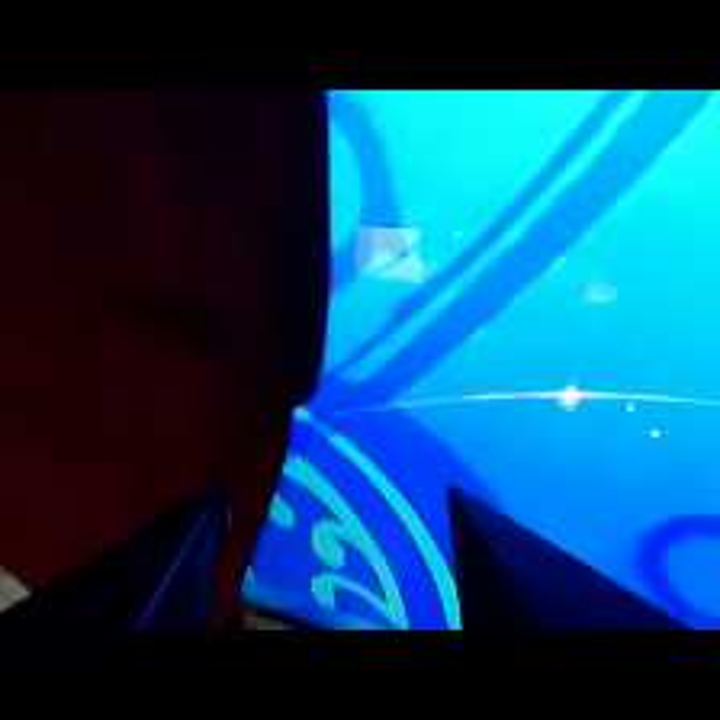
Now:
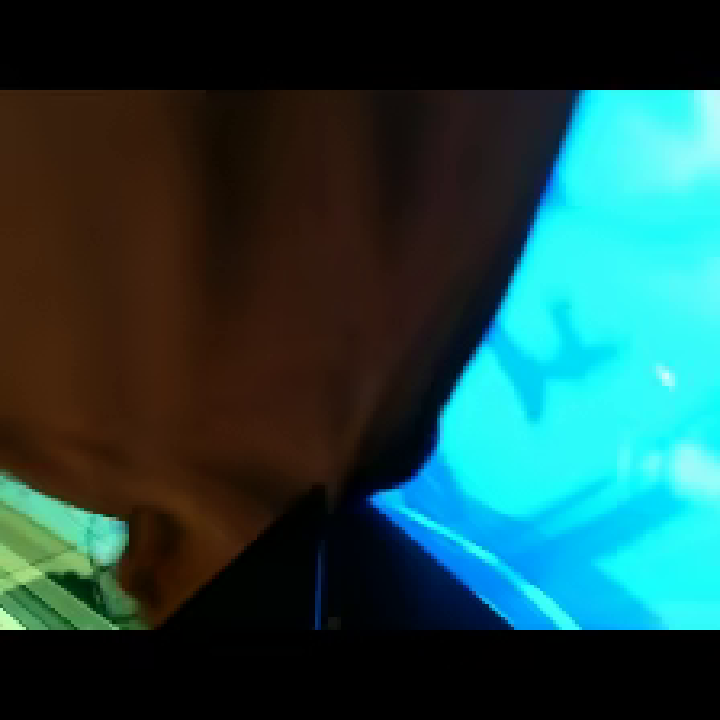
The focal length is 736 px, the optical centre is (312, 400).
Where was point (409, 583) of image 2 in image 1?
on the gripper
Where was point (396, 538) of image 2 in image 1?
on the gripper
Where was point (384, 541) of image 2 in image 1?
on the gripper
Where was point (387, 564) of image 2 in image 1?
on the gripper
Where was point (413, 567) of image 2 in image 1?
on the gripper
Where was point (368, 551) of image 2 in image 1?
on the gripper
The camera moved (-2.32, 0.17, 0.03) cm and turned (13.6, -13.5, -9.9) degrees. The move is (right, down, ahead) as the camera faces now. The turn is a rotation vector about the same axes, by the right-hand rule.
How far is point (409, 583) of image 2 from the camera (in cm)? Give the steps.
In image 1: it moves with the camera, so can't triangulate
Depth by eye ~ 11.5 cm
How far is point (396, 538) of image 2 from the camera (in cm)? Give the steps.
In image 1: it moves with the camera, so can't triangulate
Depth by eye ~ 13.2 cm
